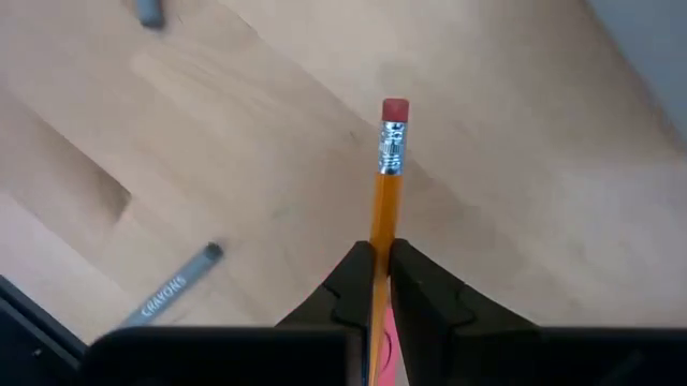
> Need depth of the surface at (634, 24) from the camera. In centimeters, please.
11.7
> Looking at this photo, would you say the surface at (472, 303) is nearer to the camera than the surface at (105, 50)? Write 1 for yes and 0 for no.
1
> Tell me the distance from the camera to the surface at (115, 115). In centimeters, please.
15.6
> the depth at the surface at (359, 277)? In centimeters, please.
7.7
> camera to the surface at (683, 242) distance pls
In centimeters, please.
12.9
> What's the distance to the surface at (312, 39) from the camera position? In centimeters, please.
13.6
